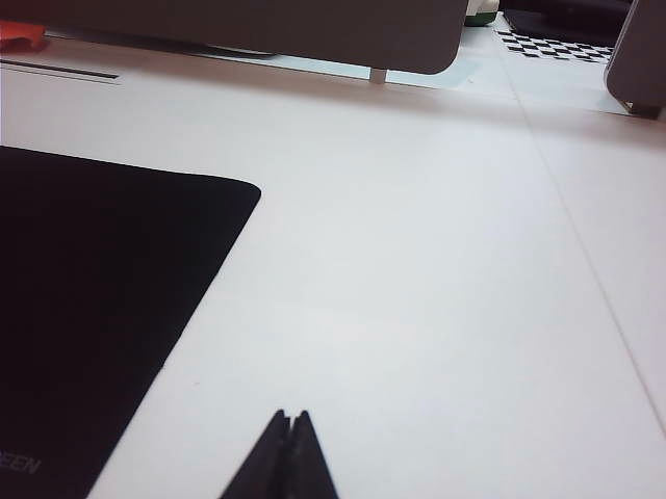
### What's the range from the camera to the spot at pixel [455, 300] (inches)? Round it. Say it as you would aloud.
Twelve inches.

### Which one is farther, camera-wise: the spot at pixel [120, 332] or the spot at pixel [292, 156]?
The spot at pixel [292, 156].

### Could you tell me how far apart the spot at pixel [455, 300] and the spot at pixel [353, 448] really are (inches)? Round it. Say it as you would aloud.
Five inches.

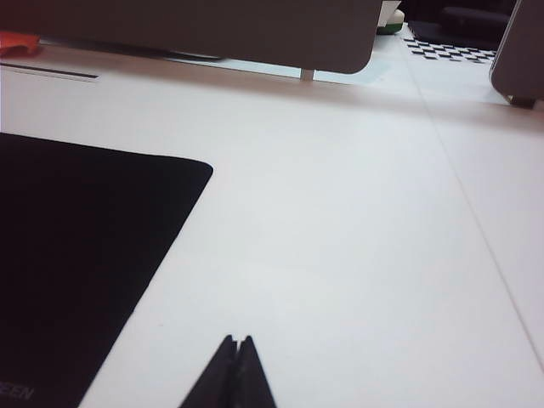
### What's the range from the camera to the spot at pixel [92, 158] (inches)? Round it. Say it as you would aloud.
Sixteen inches.

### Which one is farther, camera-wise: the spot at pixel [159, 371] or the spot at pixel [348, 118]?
The spot at pixel [348, 118].

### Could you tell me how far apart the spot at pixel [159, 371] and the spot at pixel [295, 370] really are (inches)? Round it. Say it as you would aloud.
Three inches.

